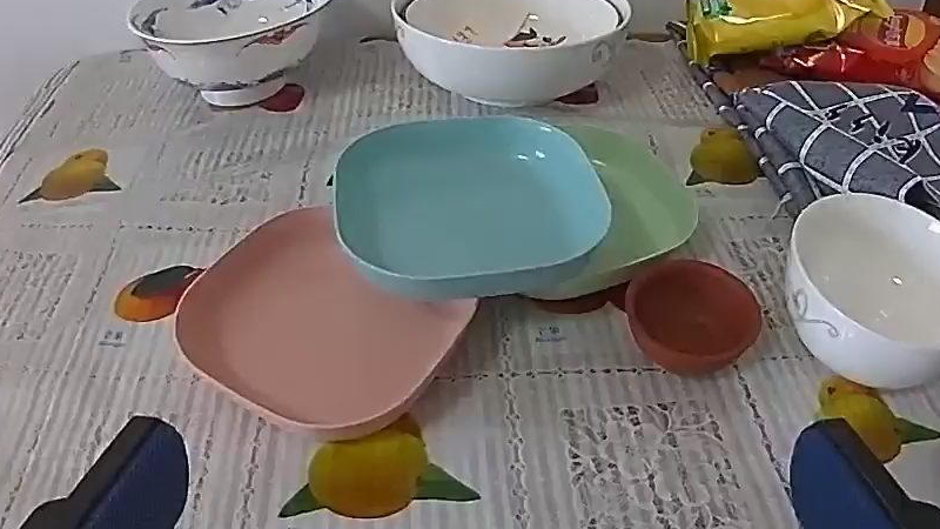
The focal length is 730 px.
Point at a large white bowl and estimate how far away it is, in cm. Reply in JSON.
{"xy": [467, 18], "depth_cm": 63.8}
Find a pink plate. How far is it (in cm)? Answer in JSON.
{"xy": [283, 326], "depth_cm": 37.1}
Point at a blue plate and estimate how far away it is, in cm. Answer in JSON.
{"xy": [460, 203], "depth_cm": 40.7}
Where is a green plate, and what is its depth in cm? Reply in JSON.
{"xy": [656, 214], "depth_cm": 45.3}
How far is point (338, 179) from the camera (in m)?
0.386
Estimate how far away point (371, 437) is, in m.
0.326
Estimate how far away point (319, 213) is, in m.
0.415
